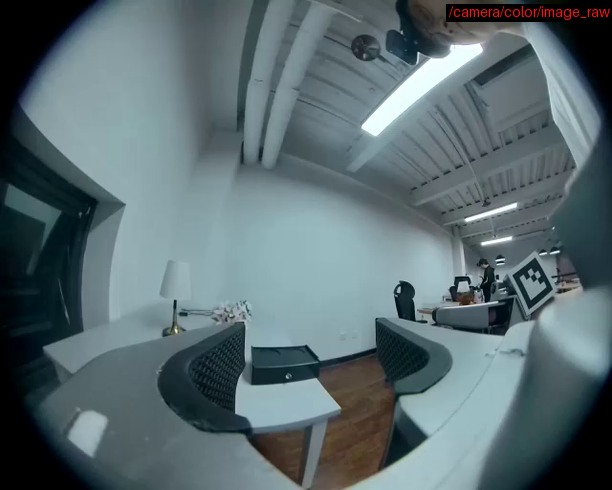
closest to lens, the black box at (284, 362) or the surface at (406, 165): the black box at (284, 362)
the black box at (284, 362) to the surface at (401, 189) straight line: 10 feet
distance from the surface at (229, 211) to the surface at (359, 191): 6 feet
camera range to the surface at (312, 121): 5 feet
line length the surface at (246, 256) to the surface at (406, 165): 9 feet
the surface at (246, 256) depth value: 5 feet
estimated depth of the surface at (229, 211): 5 feet
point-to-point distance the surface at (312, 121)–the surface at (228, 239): 5 feet
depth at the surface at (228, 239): 4 feet
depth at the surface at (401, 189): 8 feet
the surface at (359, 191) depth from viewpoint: 7 feet
